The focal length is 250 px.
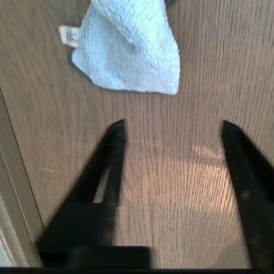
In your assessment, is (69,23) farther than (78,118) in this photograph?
No

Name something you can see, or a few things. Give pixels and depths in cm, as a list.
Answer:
- small white tag (69,35): 28.4 cm

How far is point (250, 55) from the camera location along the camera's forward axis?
0.887 feet

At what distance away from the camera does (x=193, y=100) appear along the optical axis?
1.001 feet

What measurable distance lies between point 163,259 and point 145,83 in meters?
0.34

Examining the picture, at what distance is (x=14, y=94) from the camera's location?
33.1 cm

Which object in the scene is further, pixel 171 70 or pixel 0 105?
pixel 0 105

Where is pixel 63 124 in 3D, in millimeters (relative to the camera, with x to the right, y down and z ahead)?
(-100, -17, 343)

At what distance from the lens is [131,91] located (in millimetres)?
310

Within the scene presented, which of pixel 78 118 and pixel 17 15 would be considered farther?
pixel 78 118

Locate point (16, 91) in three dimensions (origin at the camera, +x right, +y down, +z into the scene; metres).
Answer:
(-0.155, -0.058, 0.329)

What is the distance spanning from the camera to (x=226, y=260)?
43.1cm

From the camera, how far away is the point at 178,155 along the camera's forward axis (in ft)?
1.13

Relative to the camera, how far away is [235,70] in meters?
0.28

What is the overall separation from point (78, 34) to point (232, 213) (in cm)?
33.3

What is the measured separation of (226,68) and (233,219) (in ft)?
0.79

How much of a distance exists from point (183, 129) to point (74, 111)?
0.14 m

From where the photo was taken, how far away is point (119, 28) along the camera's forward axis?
201mm
